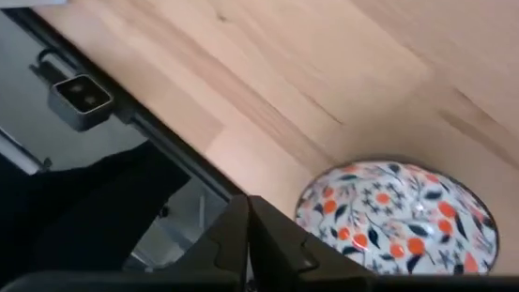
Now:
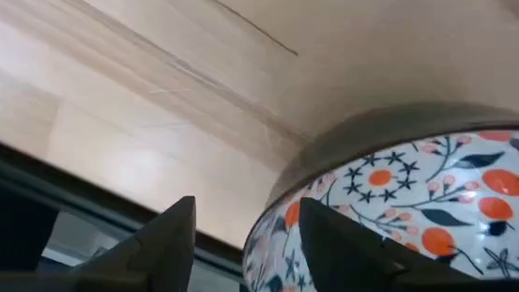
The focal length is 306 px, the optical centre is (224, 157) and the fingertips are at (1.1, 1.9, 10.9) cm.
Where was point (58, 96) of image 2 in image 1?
[224, 124]
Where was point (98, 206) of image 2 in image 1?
[215, 182]
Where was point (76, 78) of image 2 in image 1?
[237, 118]
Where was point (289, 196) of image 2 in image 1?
[326, 194]
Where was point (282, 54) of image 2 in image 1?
[336, 124]
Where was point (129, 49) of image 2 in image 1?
[267, 112]
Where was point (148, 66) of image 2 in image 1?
[274, 120]
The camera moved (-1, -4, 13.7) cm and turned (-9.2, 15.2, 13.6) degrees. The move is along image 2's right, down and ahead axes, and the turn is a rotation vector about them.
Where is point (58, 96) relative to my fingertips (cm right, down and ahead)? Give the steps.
Same point in image 1: (224, 124)
Lens distortion: small
Without the rotation = (224, 124) rotated by (9.2, -15.2, -13.6) degrees = (126, 82)
Shift in x = 126 - 58 = 68 px
Pixels from centre = 126 - 224 = -98 px
Depth = (focal length * move right - pixels from centre * move ahead) / shift = (306 * (-1) - (-98) * 13.7) / 68 = (-306 - (-1342.6)) / 68 = 1036.6 / 68 = 15.2 cm
Right of the camera = (x - centre x) * depth / focal length = (58 - 224) * 15.2 / 306 = -8.2 cm
Down from the camera = (y - centre y) * depth / focal length = (96 - 157) * 15.2 / 306 = -3.0 cm
Offset = (right, down, depth) - fingertips = (-8.2, -3.0, 15.2) - (1.1, 1.9, 10.9) = (-9.3, -4.9, 4.3) cm
Would closing now pinch that exact spot? no
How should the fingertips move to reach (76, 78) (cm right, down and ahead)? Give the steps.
Same point in image 1: (237, 118)
Lens distortion: small
Without the rotation = (237, 118) rotated by (9.2, -15.2, -13.6) degrees = (138, 73)
Shift in x = 138 - 76 = 62 px
Pixels from centre = 138 - 224 = -86 px
Depth = (focal length * move right - pixels from centre * move ahead) / shift = (306 * (-1) - (-86) * 13.7) / 62 = (-306 - (-1178.2)) / 62 = 872.2 / 62 = 14.1 cm
Right of the camera = (x - centre x) * depth / focal length = (76 - 224) * 14.1 / 306 = -6.8 cm
Down from the camera = (y - centre y) * depth / focal length = (78 - 157) * 14.1 / 306 = -3.6 cm
Offset = (right, down, depth) - fingertips = (-6.8, -3.6, 14.1) - (1.1, 1.9, 10.9) = (-7.9, -5.5, 3.2) cm
Would closing now pinch that exact spot? no
